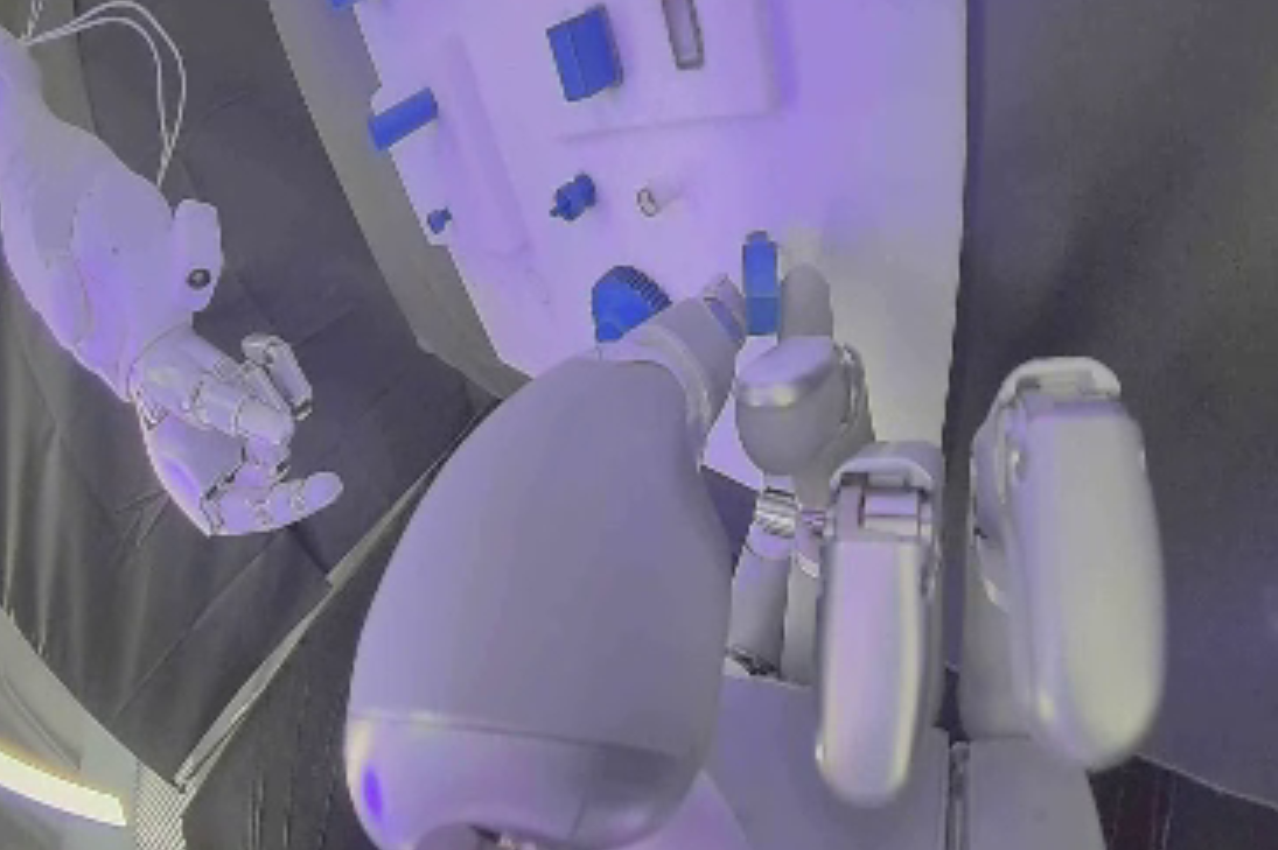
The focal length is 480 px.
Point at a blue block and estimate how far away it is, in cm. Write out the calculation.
Position in the image: (586, 61)
Edges: (575, 17), (596, 91)
Apparent size = √((596 − 575)² + (91 − 17)²) = 77 px
Physical size ≈ 2.0 cm
Distance from the camera = focal length × physical size / apparent size = 480 × 2.0 / 77 = 12.5 cm
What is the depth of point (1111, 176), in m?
0.08
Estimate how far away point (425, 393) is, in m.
1.26
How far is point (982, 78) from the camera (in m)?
0.09
